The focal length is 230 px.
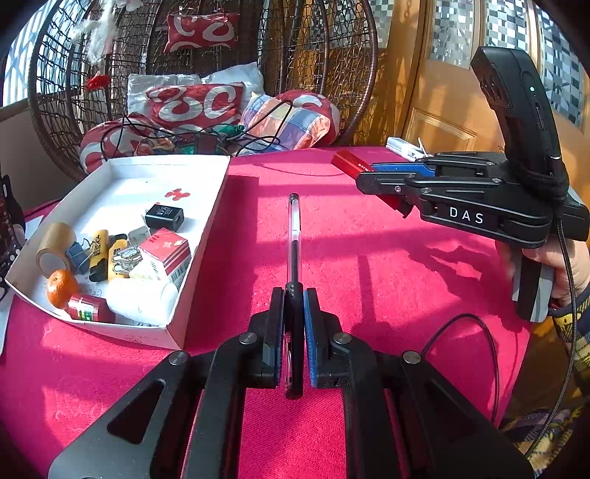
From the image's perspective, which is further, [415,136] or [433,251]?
[415,136]

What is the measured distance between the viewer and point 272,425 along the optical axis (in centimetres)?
11.4

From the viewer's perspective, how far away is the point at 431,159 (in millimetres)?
151

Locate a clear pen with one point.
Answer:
(294, 235)

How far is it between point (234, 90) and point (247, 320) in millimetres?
852

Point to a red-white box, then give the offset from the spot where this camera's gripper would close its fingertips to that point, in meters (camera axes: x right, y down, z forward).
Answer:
[166,254], offset (-0.095, -0.025, 0.022)

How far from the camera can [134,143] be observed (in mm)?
364

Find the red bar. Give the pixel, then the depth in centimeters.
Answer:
[349, 164], 17.4 centimeters

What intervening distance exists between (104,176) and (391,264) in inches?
18.82

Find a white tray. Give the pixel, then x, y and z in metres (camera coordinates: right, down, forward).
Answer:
(202, 235), at (-0.083, -0.004, 0.200)

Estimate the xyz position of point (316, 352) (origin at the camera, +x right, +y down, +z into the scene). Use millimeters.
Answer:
(9, 40, 74)

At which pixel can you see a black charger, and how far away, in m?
(165, 217), 0.229 m

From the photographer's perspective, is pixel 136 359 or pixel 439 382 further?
pixel 136 359

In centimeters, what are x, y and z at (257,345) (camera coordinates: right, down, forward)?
(-1.3, 3.9, 7.7)

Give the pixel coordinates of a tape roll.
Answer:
(55, 243)

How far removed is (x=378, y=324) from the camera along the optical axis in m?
0.187

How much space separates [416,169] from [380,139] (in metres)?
0.658

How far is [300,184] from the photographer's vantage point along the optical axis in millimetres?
370

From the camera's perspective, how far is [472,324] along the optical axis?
0.605 ft

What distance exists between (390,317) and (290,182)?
266mm

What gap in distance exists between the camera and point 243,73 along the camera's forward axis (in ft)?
2.398

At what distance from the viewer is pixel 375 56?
1.591 feet

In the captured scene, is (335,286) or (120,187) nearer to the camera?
(335,286)
